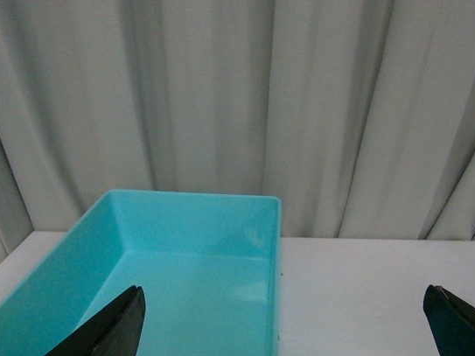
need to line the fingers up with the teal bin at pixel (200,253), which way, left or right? left
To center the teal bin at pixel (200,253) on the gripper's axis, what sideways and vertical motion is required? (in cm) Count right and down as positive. -7.9, 24.0
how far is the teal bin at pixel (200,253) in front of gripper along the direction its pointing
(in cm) 34.5
